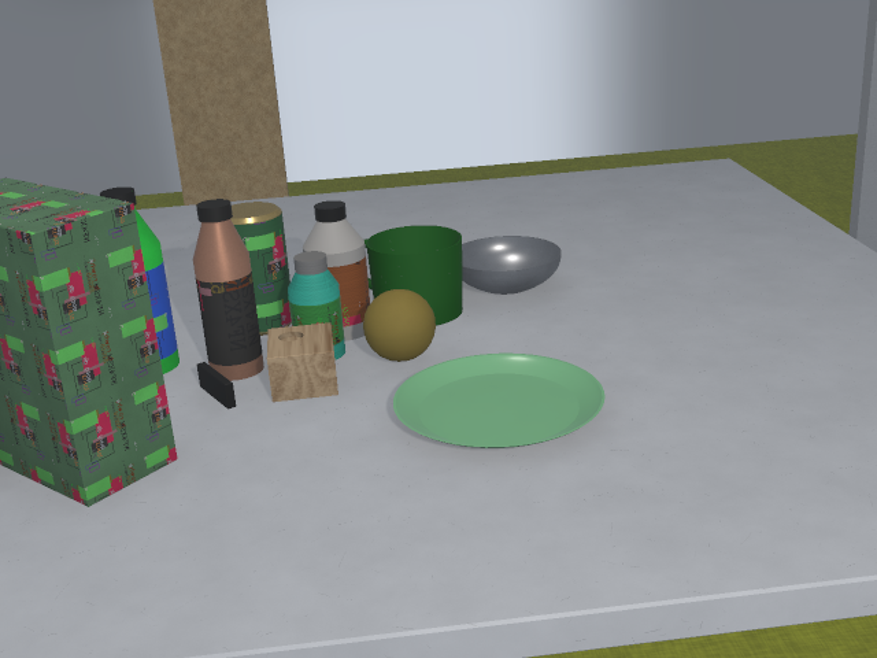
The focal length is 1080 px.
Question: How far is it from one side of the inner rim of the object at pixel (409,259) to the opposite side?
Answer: 0.09 metres.

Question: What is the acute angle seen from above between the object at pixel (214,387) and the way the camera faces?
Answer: 34°.

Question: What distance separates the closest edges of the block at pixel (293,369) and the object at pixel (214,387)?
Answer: 0.03 metres.

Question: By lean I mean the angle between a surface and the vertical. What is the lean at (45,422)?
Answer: 0°.

